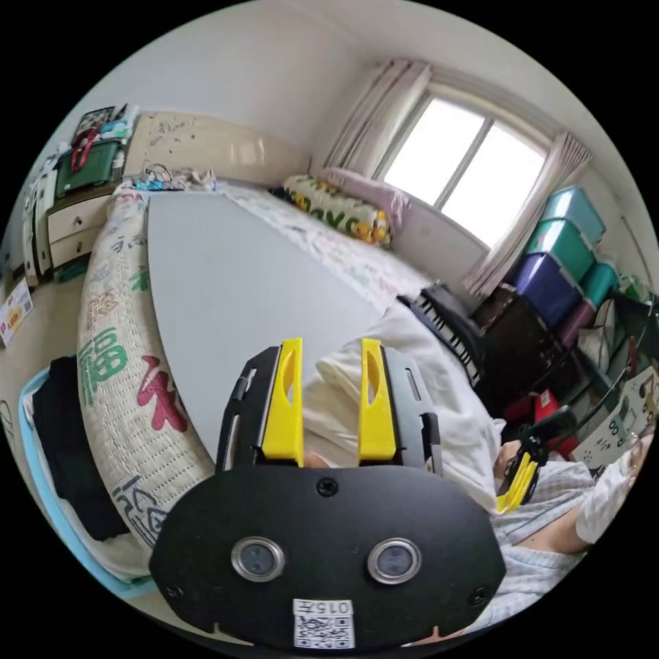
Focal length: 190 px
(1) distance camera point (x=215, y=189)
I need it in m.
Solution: Around 1.191 metres.
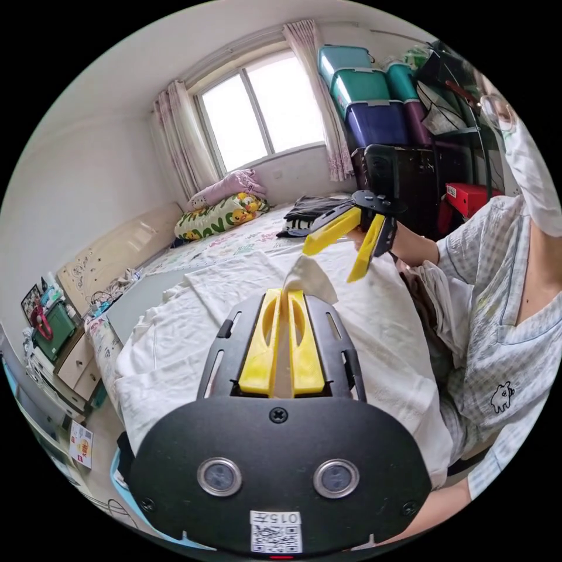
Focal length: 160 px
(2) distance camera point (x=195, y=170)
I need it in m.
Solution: Around 2.088 metres.
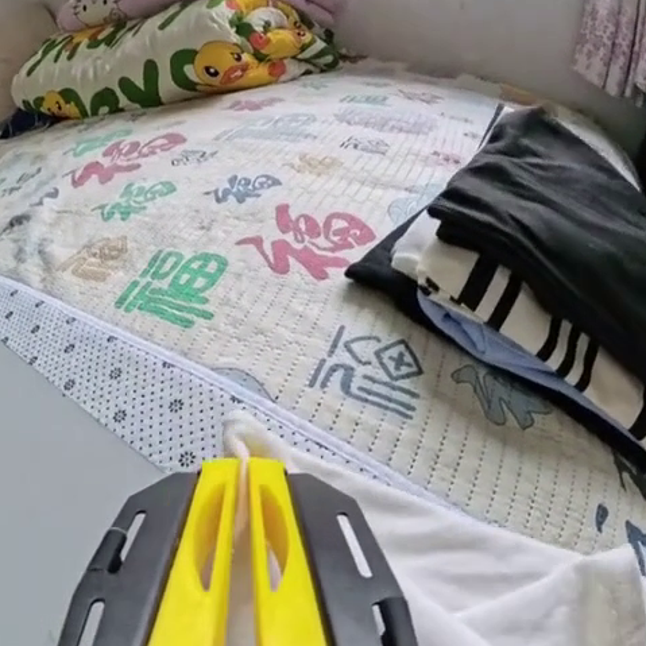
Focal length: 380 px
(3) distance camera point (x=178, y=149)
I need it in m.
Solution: Around 0.762 metres.
